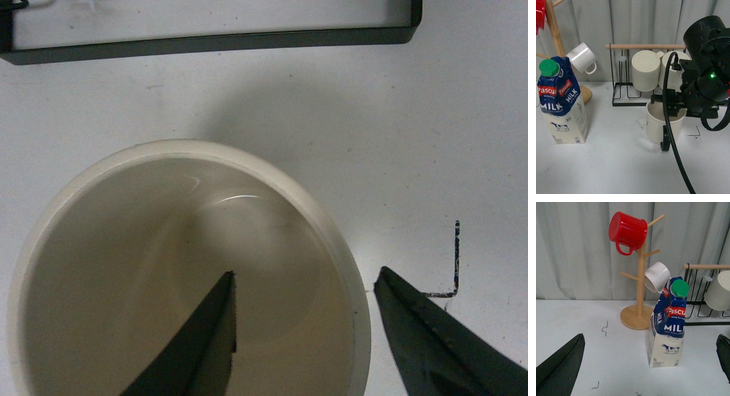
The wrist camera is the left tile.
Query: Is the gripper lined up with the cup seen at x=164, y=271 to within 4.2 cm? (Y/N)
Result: N
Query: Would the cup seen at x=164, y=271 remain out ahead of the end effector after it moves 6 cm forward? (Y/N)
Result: N
